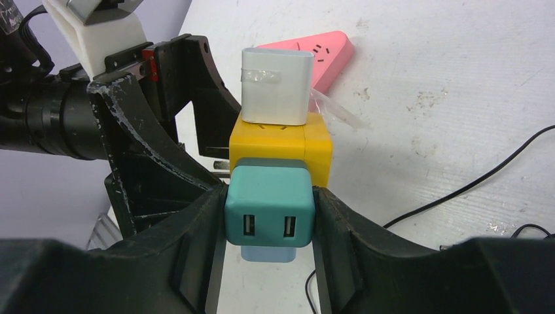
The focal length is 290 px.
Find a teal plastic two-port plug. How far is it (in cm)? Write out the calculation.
Position in the image: (270, 209)
Endpoints: (226, 200), (314, 204)
Span in the image = sqrt((314 - 226)^2 + (204 - 200)^2) = 88 px
True span ≈ 3.8 cm
Distance = focal length * true span / span in the image = 290 * 3.8 / 88 = 12.5 cm
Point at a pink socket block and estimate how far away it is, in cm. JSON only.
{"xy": [330, 46], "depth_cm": 33.1}
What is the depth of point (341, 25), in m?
0.37
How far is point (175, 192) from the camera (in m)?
0.16
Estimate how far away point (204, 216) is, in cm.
9.9
